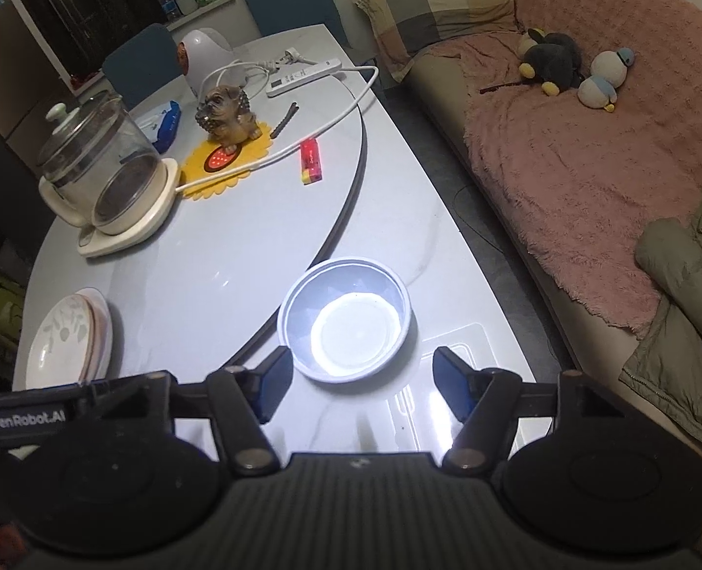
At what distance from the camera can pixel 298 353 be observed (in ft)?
1.058

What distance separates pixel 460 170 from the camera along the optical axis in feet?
4.429

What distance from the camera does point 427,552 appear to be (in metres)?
0.037

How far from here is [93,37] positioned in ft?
3.731

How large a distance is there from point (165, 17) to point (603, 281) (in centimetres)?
196.2

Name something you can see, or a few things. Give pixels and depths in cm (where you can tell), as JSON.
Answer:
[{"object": "power strip", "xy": [304, 77], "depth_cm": 57.3}, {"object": "green jacket", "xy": [688, 307]}, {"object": "pink sofa", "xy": [575, 159], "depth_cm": 78.7}, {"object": "white bowl", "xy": [346, 318], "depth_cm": 35.5}]

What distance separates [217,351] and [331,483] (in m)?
0.334

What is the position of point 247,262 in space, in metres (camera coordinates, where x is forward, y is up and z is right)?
(0.401, 0.025, -0.117)

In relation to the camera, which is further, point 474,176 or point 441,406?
point 474,176

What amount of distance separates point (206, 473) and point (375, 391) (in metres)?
0.273

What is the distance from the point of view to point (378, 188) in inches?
16.76

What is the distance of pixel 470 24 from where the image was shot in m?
1.219

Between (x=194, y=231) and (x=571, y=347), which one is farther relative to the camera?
(x=571, y=347)

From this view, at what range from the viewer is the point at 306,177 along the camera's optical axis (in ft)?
1.417

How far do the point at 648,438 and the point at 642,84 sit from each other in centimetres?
127.5

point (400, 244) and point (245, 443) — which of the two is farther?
point (400, 244)

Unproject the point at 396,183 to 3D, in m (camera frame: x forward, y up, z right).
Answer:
(0.424, 0.122, 0.055)

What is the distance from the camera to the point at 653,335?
525mm
